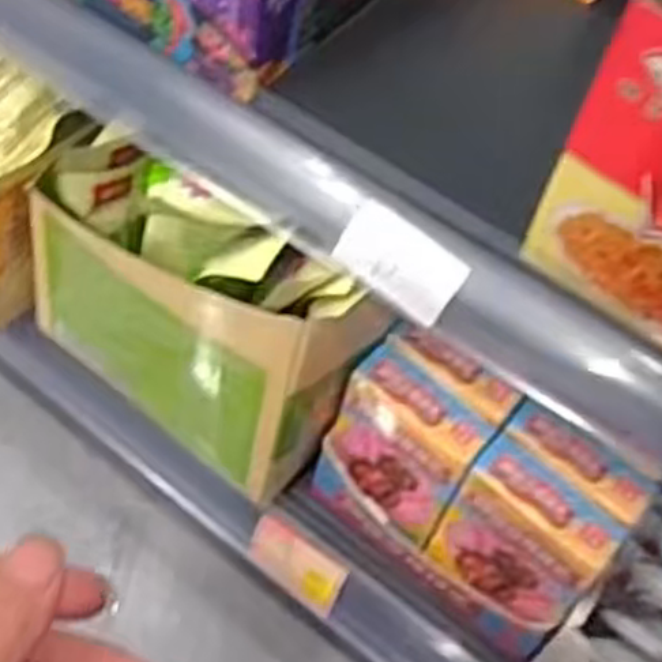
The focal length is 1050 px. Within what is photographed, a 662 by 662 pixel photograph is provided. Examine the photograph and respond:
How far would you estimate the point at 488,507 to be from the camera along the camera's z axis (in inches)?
19.27

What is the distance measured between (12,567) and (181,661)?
471 millimetres

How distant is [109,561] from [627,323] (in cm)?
44.6

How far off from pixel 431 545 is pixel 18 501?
12.77 inches

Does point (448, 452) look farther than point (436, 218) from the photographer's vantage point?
Yes

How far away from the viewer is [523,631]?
0.524m

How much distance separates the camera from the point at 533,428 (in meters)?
0.495

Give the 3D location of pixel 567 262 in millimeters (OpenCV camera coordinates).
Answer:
(88, -27, 400)

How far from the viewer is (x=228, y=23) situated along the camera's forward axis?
16.41 inches

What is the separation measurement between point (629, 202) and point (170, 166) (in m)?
0.203

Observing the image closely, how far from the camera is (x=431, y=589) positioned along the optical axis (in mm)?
550

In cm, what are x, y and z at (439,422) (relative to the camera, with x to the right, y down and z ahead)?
(4.8, 4.0, 49.0)

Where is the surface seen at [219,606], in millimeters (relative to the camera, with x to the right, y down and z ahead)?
(-74, 178, 718)

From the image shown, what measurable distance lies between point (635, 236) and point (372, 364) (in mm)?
170

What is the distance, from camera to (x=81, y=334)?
0.579 metres

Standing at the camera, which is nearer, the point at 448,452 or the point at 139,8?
the point at 139,8

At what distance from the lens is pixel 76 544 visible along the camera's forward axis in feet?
2.399

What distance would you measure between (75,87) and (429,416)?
22.9 centimetres

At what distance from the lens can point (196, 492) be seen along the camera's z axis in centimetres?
60.3

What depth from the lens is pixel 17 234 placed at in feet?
1.805
